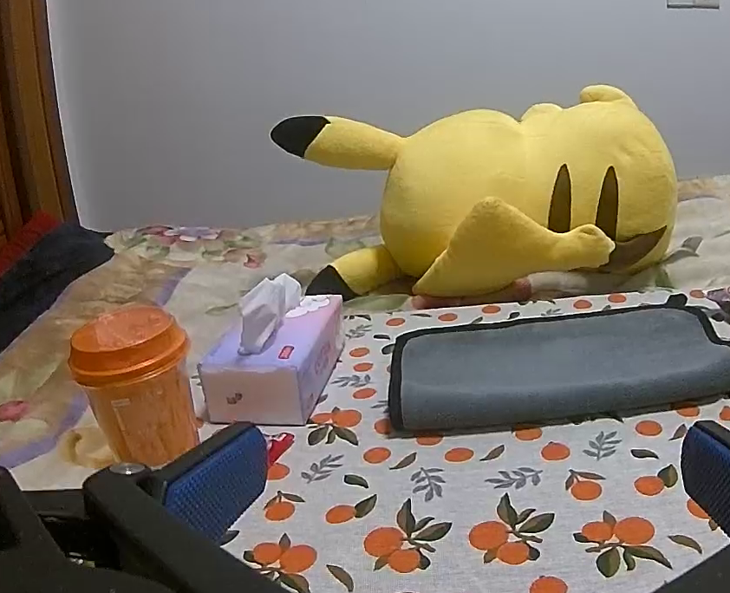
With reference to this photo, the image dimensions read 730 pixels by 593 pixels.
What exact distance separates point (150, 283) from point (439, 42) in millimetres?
1168

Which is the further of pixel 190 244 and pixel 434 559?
pixel 190 244

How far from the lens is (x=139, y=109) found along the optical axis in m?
1.85

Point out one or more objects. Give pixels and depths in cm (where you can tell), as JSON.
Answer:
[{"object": "orange cup", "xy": [134, 385], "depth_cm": 37.2}, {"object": "tissue box", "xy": [272, 366], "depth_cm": 50.8}, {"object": "orange-print cloth", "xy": [498, 510], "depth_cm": 38.9}, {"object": "yellow plush toy", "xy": [524, 197]}]

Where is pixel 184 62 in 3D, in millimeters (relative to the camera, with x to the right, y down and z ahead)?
(-558, -680, 1788)

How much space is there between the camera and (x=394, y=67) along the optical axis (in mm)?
1735

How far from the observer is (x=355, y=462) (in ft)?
1.52

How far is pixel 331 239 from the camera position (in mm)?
1076

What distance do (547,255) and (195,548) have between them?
670mm

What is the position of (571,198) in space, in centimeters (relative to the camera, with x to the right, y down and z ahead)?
(24.6, -11.9, 74.2)

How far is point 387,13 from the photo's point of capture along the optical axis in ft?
5.51

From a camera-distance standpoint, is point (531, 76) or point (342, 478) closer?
point (342, 478)

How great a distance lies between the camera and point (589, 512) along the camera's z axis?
36.9 centimetres

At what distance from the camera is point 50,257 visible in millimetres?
895

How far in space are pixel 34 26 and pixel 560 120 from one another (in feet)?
5.50

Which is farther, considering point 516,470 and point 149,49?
point 149,49

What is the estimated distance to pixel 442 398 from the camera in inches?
19.16

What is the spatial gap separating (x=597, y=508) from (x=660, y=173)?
1.641 feet
